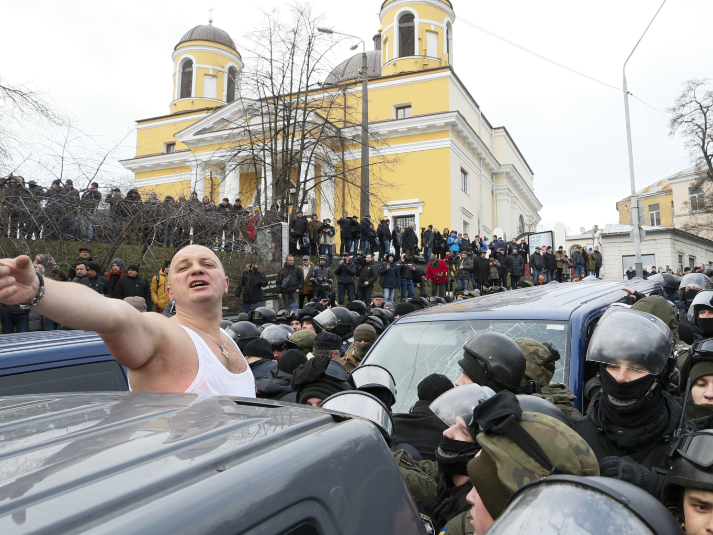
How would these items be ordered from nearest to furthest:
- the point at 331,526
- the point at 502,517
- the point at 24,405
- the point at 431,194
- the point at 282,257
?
the point at 331,526
the point at 502,517
the point at 24,405
the point at 282,257
the point at 431,194

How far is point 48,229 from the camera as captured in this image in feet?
34.9

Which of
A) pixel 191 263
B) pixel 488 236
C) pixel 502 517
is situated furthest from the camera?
pixel 488 236

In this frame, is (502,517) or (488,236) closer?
(502,517)

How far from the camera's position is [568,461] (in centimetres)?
203

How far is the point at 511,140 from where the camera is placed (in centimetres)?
5316

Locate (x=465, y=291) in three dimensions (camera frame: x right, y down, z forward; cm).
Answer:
(340, 74, 1843)

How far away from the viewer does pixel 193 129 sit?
126 ft

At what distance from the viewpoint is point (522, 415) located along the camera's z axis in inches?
85.3

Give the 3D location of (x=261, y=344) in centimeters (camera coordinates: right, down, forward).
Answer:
(-93, 76, 599)

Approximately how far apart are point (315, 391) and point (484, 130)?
46287 millimetres

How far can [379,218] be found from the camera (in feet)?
116

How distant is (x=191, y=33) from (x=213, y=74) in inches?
143

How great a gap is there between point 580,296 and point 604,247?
1525 inches

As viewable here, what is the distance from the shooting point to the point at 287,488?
1.14 metres

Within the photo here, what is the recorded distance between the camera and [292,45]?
25.7 meters

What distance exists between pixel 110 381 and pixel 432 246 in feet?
63.3

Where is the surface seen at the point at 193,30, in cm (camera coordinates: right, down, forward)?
(-1248, -1830, 4797)

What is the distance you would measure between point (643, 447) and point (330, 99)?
2550 cm

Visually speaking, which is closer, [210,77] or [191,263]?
[191,263]

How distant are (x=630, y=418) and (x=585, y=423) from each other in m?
0.24

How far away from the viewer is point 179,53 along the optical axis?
158 ft

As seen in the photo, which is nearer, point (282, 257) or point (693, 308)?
point (693, 308)
